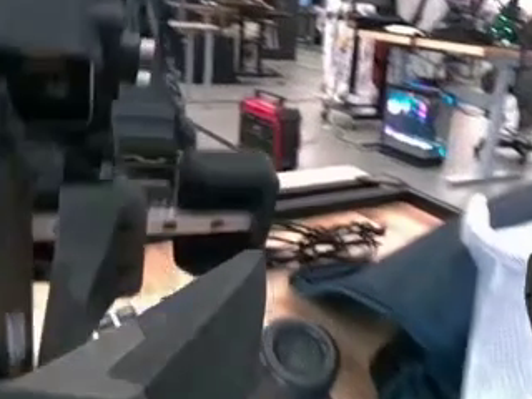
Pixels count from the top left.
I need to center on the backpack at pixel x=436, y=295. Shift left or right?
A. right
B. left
A.
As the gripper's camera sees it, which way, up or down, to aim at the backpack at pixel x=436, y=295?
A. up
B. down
B.
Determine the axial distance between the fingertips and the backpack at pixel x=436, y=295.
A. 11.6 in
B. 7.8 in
B.
